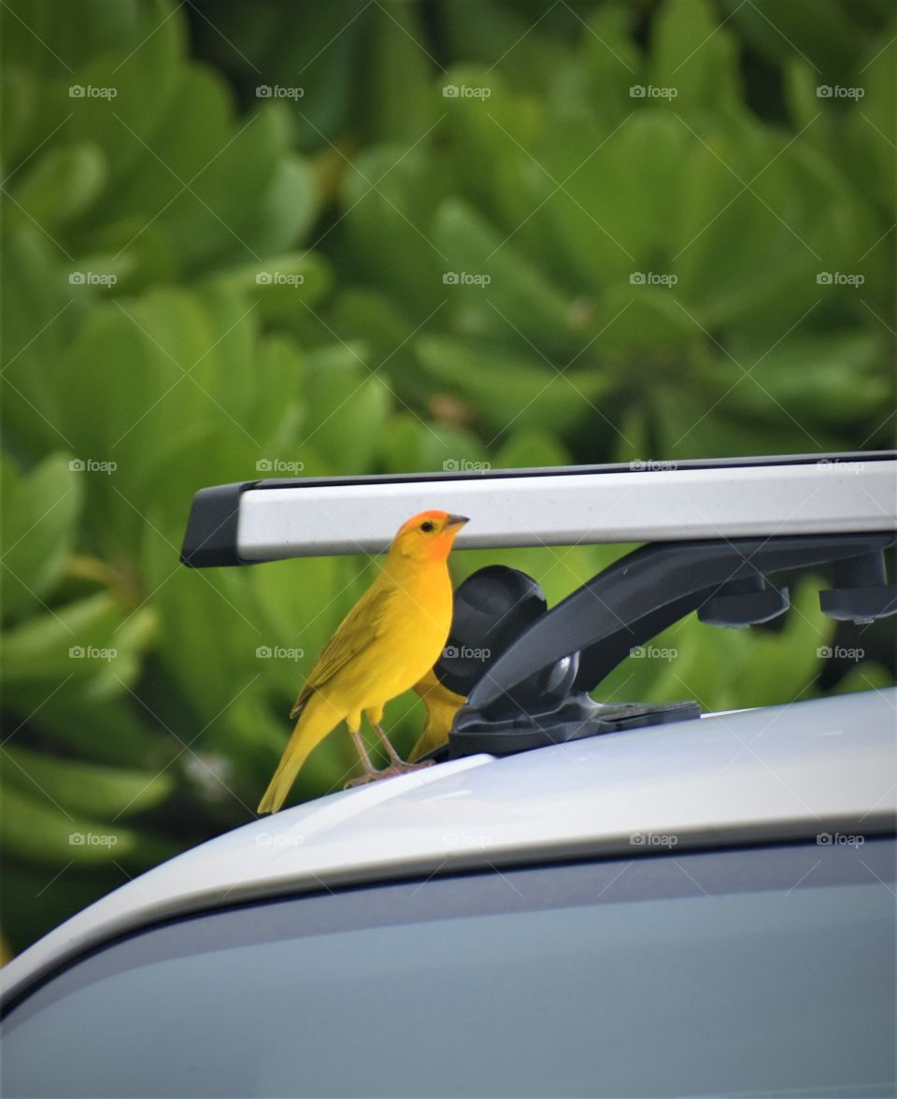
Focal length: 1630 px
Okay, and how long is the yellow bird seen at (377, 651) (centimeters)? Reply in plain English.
The longest visible dimension of the yellow bird seen at (377, 651) is 13.3 cm.

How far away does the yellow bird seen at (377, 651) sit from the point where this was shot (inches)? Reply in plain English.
The depth of the yellow bird seen at (377, 651) is 24.5 in.

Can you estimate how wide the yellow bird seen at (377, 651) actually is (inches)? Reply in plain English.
Side to side, the width of the yellow bird seen at (377, 651) is about 1.4 in.

